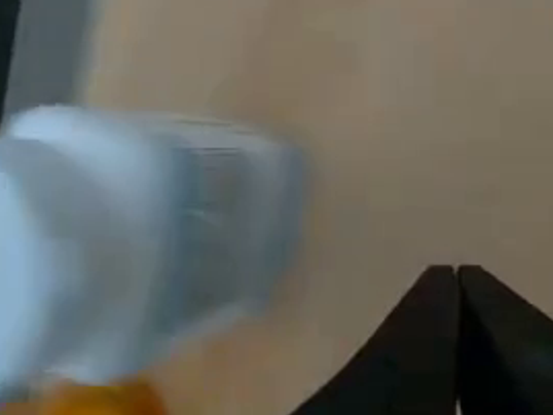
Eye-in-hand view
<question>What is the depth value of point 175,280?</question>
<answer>approximately 11.3 cm</answer>
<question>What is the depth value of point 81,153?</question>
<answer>approximately 10.8 cm</answer>
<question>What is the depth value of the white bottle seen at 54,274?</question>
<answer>approximately 9.3 cm</answer>
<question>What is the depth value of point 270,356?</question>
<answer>approximately 16.8 cm</answer>
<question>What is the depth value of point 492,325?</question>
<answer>approximately 8.0 cm</answer>
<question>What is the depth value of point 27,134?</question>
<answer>approximately 11.2 cm</answer>
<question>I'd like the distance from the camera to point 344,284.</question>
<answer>approximately 15.8 cm</answer>
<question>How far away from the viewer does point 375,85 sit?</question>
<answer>approximately 15.0 cm</answer>
